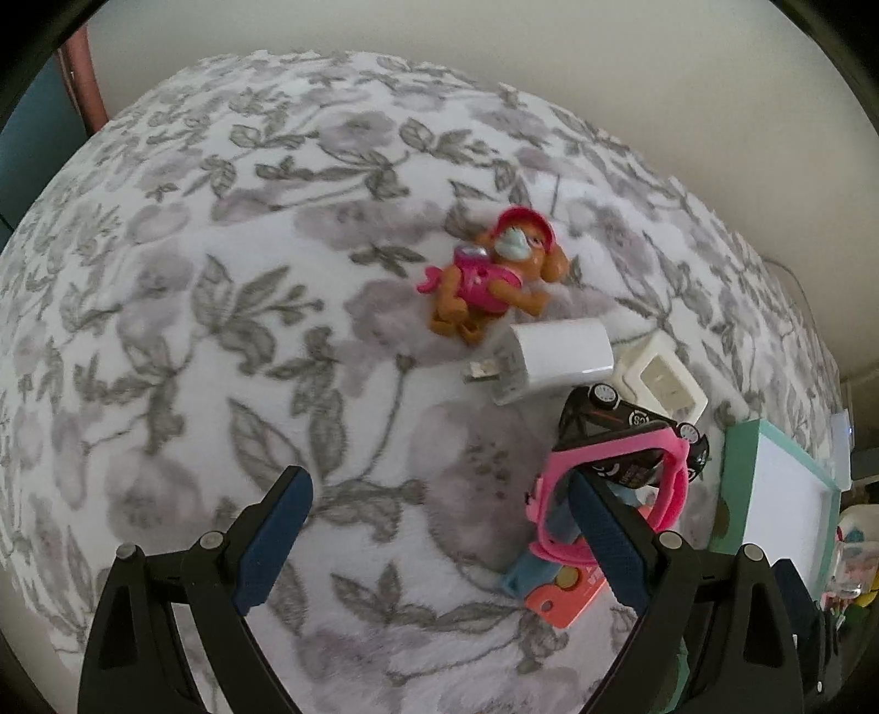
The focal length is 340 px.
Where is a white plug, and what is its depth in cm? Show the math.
Location: (549, 360)
Endpoints: (529, 323), (545, 390)
Apparent size = √((545 - 529)² + (390 - 323)²) = 69 px
Real size ≈ 2.5 cm
Distance = focal length · real size / apparent size = 340 · 2.5 / 69 = 12.3 cm
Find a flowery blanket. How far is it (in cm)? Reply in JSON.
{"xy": [219, 330], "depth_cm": 14.3}
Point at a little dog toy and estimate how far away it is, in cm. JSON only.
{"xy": [494, 275], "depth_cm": 14.6}
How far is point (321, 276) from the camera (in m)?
0.159
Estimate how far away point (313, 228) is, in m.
0.156
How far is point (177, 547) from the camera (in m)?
0.108
